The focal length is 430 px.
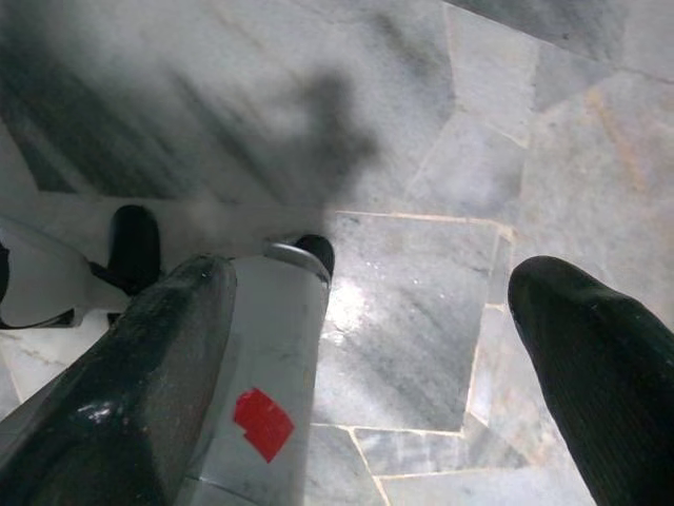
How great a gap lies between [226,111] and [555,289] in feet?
1.967

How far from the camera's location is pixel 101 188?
61.7 cm

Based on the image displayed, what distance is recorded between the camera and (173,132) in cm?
61.4

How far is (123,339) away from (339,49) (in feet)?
2.029

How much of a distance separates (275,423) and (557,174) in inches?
24.66

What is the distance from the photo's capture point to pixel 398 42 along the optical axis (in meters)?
0.607

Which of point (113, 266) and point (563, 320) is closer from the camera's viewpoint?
point (563, 320)

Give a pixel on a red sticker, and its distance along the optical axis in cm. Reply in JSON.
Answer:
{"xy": [263, 421], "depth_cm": 12.3}

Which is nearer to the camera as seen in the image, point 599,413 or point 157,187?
point 599,413

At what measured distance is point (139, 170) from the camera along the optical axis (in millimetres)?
616

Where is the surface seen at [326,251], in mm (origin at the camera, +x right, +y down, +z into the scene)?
(-14, 6, 610)

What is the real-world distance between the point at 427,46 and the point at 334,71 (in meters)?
0.136

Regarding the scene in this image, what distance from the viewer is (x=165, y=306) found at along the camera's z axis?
0.233ft

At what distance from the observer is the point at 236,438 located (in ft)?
0.377

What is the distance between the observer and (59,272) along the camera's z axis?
373 mm

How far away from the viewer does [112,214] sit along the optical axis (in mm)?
620

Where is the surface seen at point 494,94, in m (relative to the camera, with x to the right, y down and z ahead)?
(0.226, -0.219, 0.615)

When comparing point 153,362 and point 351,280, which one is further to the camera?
point 351,280
